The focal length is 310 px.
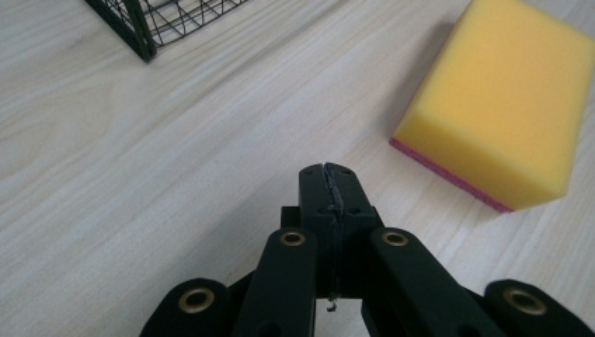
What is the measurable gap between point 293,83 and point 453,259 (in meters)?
0.118

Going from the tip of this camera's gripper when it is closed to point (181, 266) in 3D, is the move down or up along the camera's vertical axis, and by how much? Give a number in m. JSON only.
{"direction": "down", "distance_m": 0.033}

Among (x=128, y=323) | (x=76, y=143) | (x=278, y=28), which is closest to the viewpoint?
(x=128, y=323)

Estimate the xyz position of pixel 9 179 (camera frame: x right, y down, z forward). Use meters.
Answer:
(-0.124, 0.004, 0.130)

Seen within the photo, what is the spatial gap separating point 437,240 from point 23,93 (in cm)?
20.9

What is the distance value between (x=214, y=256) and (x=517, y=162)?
13.5cm

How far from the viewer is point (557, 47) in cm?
15.7

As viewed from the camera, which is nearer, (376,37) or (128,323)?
(128,323)

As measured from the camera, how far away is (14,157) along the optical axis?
13.3 centimetres

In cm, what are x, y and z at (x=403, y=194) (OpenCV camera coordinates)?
(5.2, 1.3, 15.0)

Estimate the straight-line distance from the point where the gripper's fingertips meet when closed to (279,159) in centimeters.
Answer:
4.1

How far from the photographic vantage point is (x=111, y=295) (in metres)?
0.119

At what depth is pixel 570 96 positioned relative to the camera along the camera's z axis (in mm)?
146

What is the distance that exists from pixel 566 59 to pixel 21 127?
267 mm

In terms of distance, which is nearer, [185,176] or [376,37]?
[185,176]

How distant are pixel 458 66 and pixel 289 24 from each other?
0.096 metres

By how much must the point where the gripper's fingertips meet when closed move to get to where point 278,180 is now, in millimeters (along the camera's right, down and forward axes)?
(-19, -2, 31)

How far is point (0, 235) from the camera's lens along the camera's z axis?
4.80 inches

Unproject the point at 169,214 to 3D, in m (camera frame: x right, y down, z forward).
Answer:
(-0.056, 0.020, 0.133)

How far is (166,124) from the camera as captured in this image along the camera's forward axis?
148 millimetres

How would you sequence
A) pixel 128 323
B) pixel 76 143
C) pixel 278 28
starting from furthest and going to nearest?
1. pixel 278 28
2. pixel 76 143
3. pixel 128 323

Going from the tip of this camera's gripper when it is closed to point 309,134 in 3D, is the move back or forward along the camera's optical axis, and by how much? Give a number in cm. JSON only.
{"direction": "forward", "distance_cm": 4.2}

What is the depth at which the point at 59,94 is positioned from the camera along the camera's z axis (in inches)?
5.76

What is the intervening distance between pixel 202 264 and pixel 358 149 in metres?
0.091

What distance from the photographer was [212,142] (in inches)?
5.80

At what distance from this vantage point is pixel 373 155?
0.156 meters
